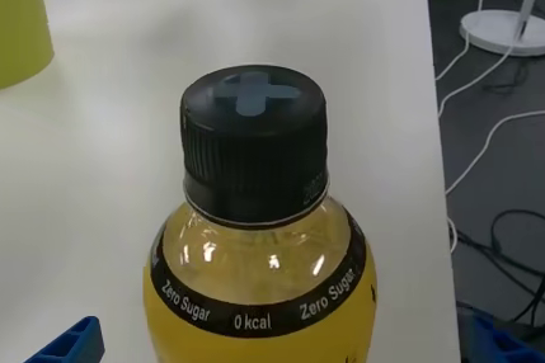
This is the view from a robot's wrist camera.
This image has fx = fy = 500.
Please check if the black cap at (254, 136)'s width goes beyond 6 cm. Format: JSON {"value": false}
From the black cap at (254, 136), how far is the bottle at (257, 350)? In cm, please. Format: JSON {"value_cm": 4.8}
Depth to the bottle at (257, 350), please. In cm, please. Format: JSON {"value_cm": 10.9}
